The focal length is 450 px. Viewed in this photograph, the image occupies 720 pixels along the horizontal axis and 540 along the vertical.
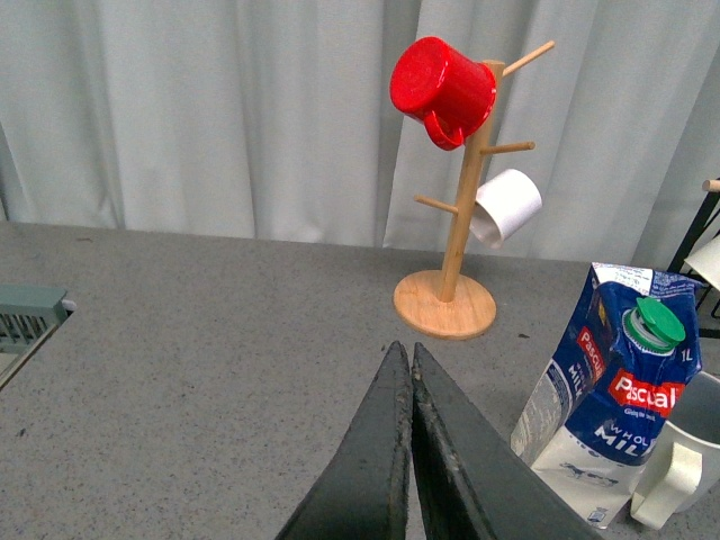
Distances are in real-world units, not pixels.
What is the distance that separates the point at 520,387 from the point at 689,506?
162 millimetres

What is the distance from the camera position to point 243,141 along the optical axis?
0.604 m

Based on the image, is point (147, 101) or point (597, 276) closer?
point (597, 276)

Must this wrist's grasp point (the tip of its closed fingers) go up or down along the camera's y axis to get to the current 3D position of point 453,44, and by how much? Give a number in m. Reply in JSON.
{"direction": "up", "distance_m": 0.292}

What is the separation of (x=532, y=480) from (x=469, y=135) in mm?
387

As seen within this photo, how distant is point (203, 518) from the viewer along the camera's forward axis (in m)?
0.336

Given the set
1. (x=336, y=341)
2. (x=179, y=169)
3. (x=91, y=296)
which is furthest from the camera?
(x=179, y=169)

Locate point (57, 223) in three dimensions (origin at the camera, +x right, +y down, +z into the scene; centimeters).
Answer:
(-46.5, -8.3, 68.6)

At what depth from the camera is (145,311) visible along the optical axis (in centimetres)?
53.2

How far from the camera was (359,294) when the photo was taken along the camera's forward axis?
0.583 m

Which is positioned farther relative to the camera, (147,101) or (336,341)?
(147,101)

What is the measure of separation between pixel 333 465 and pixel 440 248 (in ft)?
2.084

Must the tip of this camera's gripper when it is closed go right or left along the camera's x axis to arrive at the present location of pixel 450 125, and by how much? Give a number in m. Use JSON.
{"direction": "right", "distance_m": 0.070}

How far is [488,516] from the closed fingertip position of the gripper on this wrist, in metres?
0.047

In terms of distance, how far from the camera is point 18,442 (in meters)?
0.381

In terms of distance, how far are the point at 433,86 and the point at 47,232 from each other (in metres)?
0.611

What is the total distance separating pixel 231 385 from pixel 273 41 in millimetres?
403

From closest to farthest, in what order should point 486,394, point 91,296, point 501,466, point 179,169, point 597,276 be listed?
point 501,466
point 597,276
point 486,394
point 91,296
point 179,169

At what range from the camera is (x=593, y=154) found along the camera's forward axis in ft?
1.959

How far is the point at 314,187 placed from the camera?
0.636m

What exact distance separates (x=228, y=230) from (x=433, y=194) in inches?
12.16

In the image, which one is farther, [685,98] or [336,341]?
[685,98]

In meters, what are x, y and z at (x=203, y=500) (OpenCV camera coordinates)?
(-0.122, 0.174, 0.347)

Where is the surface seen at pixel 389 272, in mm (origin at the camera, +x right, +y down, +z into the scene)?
(43, -6, 630)

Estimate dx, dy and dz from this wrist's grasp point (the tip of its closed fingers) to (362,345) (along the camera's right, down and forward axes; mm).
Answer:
(-6, 59, 403)

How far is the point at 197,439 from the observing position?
39.2 cm

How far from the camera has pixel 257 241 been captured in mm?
678
